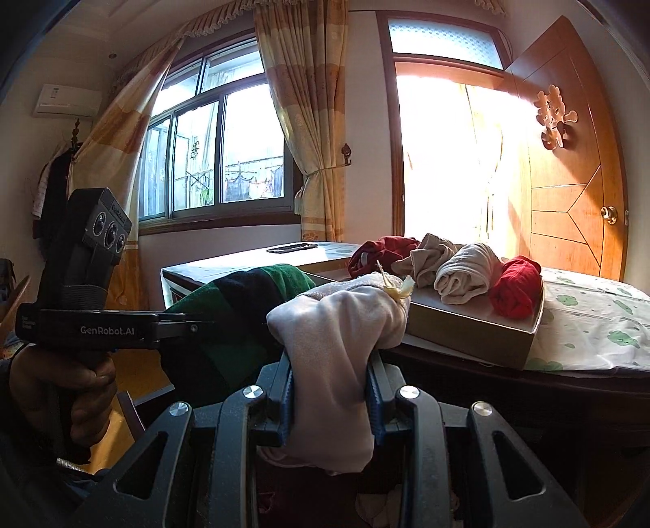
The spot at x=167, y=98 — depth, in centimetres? The spot at x=167, y=98 sits about 142.0 centimetres away.
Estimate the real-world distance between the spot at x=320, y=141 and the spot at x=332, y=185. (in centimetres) Straight line: 24.9 centimetres.
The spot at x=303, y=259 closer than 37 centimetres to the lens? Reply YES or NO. NO.
